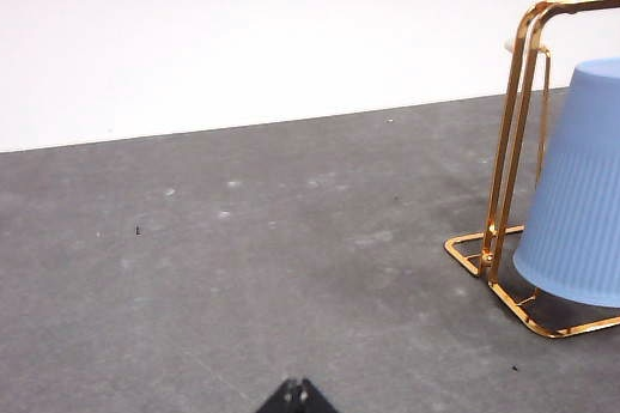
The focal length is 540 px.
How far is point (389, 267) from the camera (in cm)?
40.6
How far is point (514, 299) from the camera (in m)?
0.36
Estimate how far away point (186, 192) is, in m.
0.56
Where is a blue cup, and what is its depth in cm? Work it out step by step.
Position in the image: (594, 246)
Opposite edges: (591, 61), (591, 304)
Apparent size = 304 - 61 = 243 px
Physical size ≈ 11.9 cm
Distance from the camera = focal length × physical size / apparent size = 540 × 11.9 / 243 = 26.4 cm
